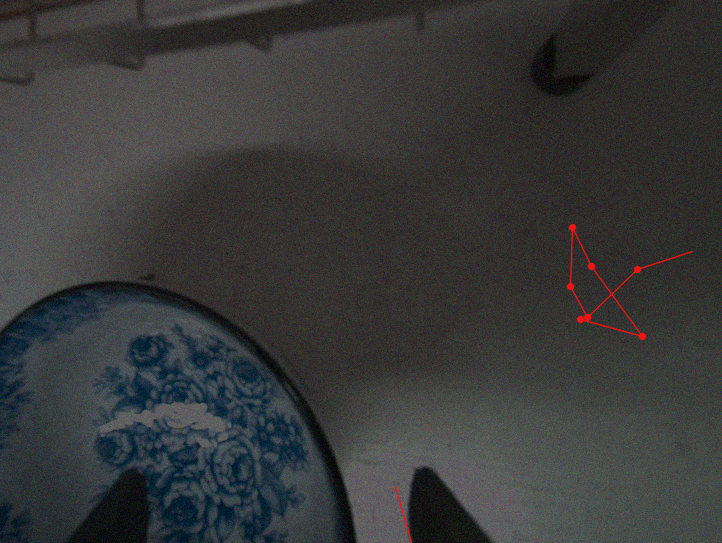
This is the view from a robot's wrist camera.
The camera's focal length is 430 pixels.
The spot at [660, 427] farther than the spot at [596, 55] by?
30mm
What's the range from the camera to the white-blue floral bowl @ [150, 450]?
152mm
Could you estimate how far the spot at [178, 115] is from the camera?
148mm
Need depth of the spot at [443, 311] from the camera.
149mm
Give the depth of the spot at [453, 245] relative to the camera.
146mm
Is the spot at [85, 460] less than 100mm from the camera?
no
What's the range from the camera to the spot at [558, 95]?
139mm
